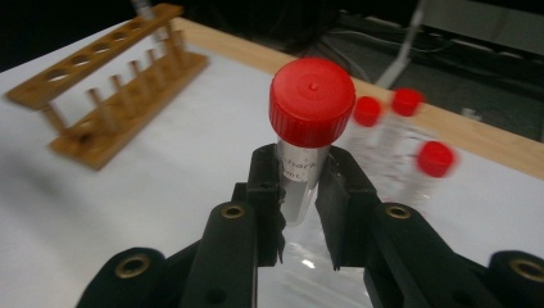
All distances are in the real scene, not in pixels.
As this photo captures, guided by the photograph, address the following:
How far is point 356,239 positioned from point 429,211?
0.24m

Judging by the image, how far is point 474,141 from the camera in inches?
14.57

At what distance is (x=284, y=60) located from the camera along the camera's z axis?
1.633 ft

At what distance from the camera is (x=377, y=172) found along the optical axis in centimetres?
22.1

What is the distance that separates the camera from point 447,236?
26.0cm

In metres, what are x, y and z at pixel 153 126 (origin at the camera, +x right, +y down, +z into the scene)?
(-0.150, -0.034, 0.353)

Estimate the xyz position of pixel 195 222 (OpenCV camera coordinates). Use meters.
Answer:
(-0.072, 0.066, 0.266)

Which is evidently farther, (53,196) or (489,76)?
(489,76)

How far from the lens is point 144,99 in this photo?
34.7cm

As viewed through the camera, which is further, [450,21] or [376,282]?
[450,21]

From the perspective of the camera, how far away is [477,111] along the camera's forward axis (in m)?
1.35

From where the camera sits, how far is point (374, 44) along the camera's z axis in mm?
1783

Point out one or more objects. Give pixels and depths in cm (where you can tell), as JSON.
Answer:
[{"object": "red cap", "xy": [311, 102], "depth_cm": 5.9}, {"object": "wooden rack", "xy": [105, 80]}]

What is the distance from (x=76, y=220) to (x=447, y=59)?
77.45 inches

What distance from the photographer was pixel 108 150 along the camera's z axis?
12.11 inches

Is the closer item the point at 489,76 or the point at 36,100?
the point at 36,100

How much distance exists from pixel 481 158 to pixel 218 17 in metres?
1.46

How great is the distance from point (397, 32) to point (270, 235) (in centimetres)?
214.8
